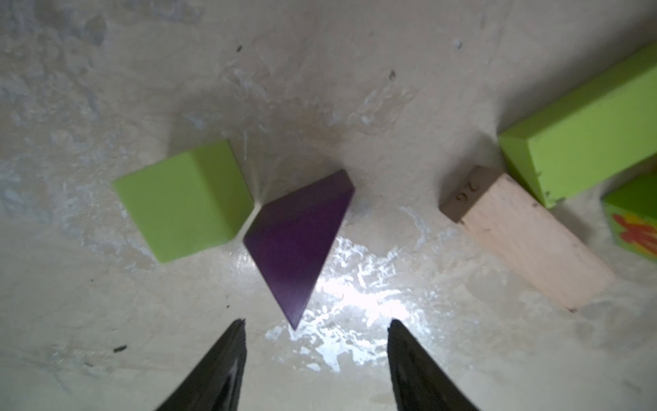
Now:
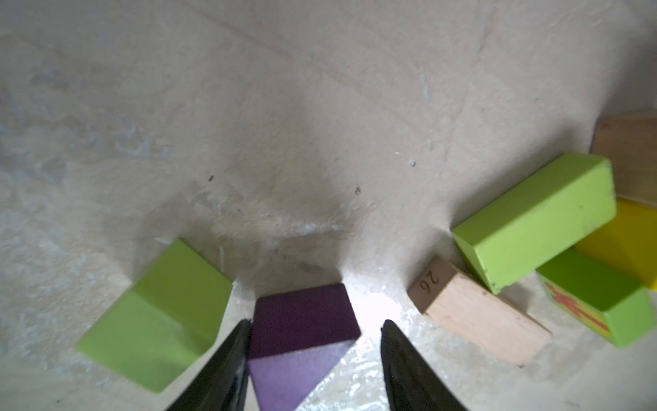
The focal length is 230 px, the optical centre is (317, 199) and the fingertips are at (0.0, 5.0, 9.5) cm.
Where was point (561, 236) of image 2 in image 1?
[645, 138]
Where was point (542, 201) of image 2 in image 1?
[623, 84]
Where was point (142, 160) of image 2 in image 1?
[174, 23]
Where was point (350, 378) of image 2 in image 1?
[369, 305]
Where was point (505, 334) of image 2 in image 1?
[557, 264]
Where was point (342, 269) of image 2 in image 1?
[369, 171]
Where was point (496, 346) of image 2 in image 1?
[543, 278]
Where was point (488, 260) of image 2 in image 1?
[543, 160]
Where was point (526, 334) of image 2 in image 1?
[583, 268]
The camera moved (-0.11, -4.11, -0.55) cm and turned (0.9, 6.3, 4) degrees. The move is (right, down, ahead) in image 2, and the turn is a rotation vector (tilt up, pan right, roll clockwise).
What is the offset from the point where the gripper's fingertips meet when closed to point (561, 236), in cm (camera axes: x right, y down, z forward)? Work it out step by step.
In image 1: (645, 138)
Lens distortion: small
With the camera's turn undone = (645, 138) rotated by (-0.9, -6.3, -4) degrees = (573, 131)
Disparity in y = 131 − 236 = -105 px
Pixels from centre = 131 − 199 = -68 px
Depth = (focal length × move down − pixels from centre × move ahead) / disparity = (230 × (-4.11) − (-68) × (-0.55)) / (-105) = (-945.3 − 37.4) / (-105) = -982.7 / (-105) = 9.4 cm
Right of the camera = (x − centre x) × depth / focal length = (561 − 317) × 9.4 / 230 = 10.0 cm
Down from the camera = (y − centre y) × depth / focal length = (236 − 199) × 9.4 / 230 = 1.5 cm
From the fingertips = (right, down, depth) − fingertips = (10.0, 1.5, 9.4) − (0.0, 5.0, 9.5) = (10.0, -3.5, -0.1) cm
Would closing now pinch that exact spot? no
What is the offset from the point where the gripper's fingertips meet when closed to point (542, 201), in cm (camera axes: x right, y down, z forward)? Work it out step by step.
In image 1: (623, 84)
Lens distortion: small
With the camera's turn undone = (623, 84) rotated by (-0.9, -6.3, -4) degrees = (553, 84)
Disparity in y = 84 − 201 = -117 px
Pixels from centre = 84 − 199 = -115 px
Depth = (focal length × move down − pixels from centre × move ahead) / disparity = (230 × (-4.11) − (-115) × (-0.55)) / (-117) = (-945.3 − 63.25) / (-117) = -1008.55 / (-117) = 8.6 cm
Right of the camera = (x − centre x) × depth / focal length = (542 − 317) × 8.6 / 230 = 8.4 cm
Down from the camera = (y − centre y) × depth / focal length = (201 − 199) × 8.6 / 230 = 0.1 cm
From the fingertips = (right, down, depth) − fingertips = (8.4, 0.1, 8.6) − (0.0, 5.0, 9.5) = (8.4, -4.9, -0.9) cm
Would closing now pinch that exact spot? no
